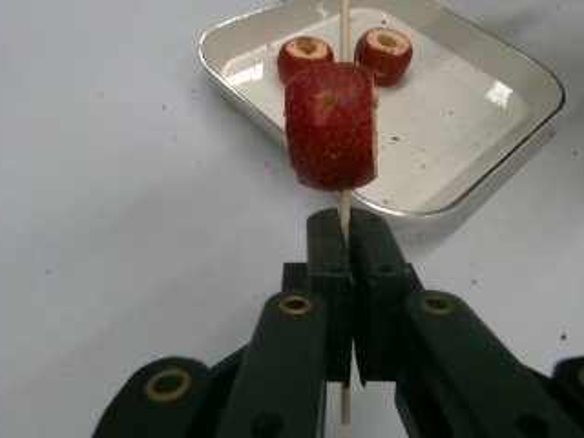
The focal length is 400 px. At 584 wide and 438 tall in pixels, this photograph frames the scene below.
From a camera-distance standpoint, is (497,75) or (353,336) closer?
(353,336)

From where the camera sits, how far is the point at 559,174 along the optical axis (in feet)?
0.632

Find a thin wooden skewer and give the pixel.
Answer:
[344,212]

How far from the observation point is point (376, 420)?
121 mm

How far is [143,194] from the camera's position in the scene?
0.545ft

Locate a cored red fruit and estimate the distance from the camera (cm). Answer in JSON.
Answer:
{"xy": [331, 126], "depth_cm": 7.5}

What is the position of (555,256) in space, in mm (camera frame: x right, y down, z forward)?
(113, 16, 165)

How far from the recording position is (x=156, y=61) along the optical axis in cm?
21.5

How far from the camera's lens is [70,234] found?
0.153m

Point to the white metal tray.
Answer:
[479,172]

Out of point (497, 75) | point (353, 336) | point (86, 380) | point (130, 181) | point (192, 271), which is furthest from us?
point (497, 75)

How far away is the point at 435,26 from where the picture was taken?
9.55 inches

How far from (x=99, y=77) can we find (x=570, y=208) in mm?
239

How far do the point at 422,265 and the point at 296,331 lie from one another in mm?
109

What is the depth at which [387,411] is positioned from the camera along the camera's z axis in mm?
124

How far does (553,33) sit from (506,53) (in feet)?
0.282

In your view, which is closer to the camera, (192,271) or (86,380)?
(86,380)

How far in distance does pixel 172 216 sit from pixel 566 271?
164 mm

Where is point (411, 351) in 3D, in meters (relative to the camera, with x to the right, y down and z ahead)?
(0.019, 0.021, 0.062)

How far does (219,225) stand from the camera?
0.526 ft
